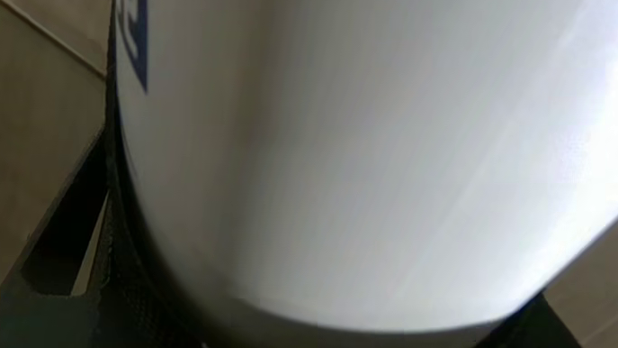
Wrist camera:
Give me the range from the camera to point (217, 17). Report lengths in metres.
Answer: about 0.049 metres
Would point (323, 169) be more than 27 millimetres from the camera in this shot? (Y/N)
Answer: Y
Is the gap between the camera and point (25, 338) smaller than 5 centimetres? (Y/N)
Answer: N
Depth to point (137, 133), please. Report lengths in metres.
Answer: about 0.064 metres
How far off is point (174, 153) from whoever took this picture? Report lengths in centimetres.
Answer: about 5.9 centimetres
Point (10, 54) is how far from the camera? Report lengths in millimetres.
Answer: about 759 millimetres
